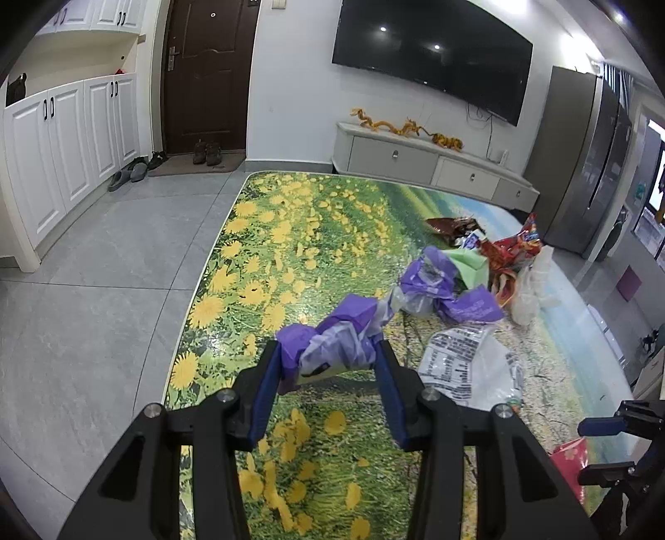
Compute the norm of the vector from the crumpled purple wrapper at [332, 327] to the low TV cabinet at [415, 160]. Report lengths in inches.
63.9
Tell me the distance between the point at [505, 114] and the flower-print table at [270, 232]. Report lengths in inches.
87.4
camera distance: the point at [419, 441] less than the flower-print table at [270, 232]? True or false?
true
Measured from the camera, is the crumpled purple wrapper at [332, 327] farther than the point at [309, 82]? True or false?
false
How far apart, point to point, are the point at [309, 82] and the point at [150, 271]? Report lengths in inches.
56.5
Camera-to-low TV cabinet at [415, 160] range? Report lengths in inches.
56.2
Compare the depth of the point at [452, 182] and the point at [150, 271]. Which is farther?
point at [452, 182]
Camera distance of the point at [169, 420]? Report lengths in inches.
2.5
